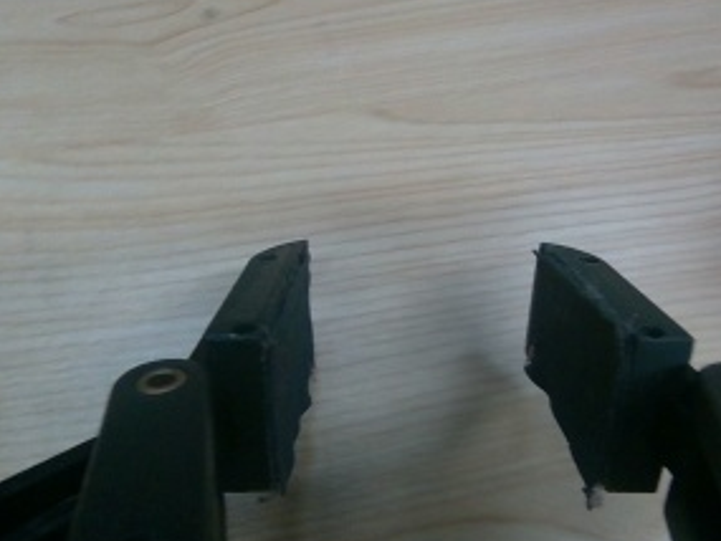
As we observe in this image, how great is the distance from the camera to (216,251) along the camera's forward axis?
0.400 feet

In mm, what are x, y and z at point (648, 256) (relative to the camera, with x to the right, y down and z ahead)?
(68, -3, 128)

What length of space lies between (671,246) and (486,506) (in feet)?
0.253

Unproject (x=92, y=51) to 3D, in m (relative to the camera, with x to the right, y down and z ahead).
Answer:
(-0.072, -0.059, 0.149)

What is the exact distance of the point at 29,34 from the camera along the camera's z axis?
15.1cm

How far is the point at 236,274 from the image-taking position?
0.119 meters

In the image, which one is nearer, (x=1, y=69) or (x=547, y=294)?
(x=547, y=294)

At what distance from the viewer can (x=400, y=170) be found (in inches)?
5.34

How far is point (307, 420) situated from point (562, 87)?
0.115m

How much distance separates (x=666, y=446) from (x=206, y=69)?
0.448ft

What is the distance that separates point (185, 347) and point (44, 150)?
64 mm

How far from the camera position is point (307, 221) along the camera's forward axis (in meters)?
0.127

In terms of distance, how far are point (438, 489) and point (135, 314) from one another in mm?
70

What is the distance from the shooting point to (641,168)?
5.54 inches

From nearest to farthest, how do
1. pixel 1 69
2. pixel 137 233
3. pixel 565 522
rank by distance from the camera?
pixel 565 522 → pixel 137 233 → pixel 1 69

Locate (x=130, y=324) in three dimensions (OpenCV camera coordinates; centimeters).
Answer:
(-4.7, 1.1, 11.3)

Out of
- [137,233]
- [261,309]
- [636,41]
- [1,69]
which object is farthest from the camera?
[636,41]

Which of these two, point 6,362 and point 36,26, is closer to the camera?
point 6,362

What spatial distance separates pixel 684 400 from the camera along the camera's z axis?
0.225ft

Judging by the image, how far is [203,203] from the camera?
128mm

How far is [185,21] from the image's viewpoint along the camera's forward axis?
6.17 inches

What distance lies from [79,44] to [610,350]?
15.3 centimetres

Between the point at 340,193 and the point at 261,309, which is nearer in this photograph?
the point at 261,309
